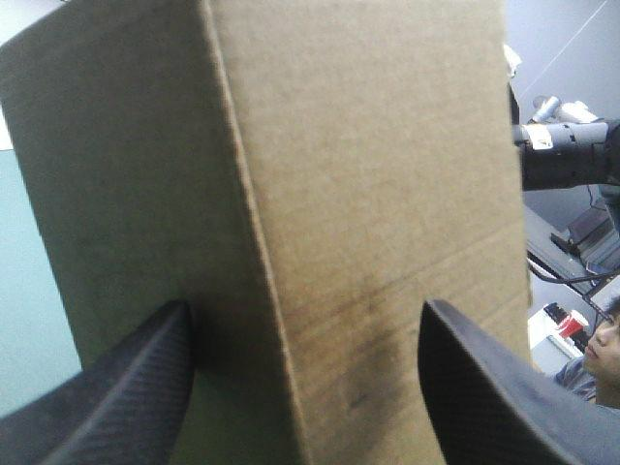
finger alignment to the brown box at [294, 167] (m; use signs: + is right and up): (+0.00, +0.04)
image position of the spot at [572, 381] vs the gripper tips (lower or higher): lower
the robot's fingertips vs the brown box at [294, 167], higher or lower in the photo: lower
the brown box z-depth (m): 0.11
